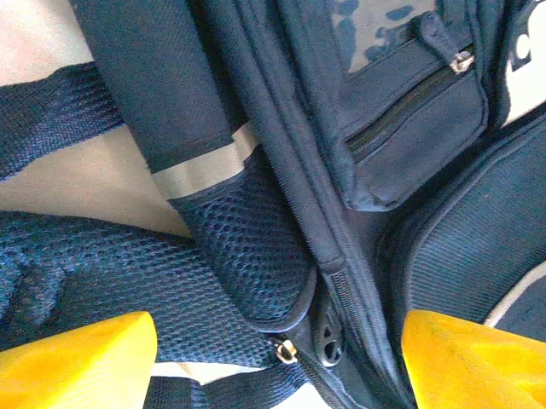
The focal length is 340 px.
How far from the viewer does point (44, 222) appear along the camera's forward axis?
12.3cm

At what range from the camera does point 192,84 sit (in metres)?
0.104

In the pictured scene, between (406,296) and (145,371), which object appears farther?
(406,296)

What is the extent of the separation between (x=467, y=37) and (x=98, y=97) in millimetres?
184

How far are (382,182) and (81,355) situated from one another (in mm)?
132

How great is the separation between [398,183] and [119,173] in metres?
0.127

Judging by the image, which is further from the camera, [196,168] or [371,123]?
[371,123]

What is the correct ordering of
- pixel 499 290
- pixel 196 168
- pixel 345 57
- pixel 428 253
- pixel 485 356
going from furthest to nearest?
pixel 499 290, pixel 428 253, pixel 345 57, pixel 196 168, pixel 485 356

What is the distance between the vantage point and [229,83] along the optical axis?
12.2 centimetres

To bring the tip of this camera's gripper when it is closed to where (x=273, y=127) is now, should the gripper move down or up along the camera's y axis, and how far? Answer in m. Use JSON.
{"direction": "up", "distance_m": 0.062}

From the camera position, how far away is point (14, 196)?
0.404 ft

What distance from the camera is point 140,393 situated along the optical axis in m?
0.085

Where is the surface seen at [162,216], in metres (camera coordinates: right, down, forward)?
(-0.052, 0.006, 0.155)

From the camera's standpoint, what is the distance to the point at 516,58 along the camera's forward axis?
0.665ft

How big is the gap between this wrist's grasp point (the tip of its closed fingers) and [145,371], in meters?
0.037

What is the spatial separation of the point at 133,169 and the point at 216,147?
5.5 centimetres

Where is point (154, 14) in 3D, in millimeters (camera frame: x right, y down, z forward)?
(-34, -54, 96)

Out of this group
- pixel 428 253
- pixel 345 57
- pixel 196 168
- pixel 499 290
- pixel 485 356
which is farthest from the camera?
pixel 499 290

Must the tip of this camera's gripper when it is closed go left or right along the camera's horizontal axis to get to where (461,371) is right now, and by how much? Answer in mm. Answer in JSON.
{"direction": "right", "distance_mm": 35}

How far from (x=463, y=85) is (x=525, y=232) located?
0.117 meters

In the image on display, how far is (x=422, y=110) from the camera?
165 millimetres

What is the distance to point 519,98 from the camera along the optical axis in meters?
0.211

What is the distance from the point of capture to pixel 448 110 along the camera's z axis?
17.6cm

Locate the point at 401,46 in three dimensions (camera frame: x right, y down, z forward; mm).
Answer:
(60, -74, 157)

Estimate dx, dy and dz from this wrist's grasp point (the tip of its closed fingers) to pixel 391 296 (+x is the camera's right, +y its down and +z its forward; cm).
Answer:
(5.8, 1.3, 7.7)

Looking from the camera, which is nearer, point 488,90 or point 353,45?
point 353,45

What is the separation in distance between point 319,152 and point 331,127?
11 mm
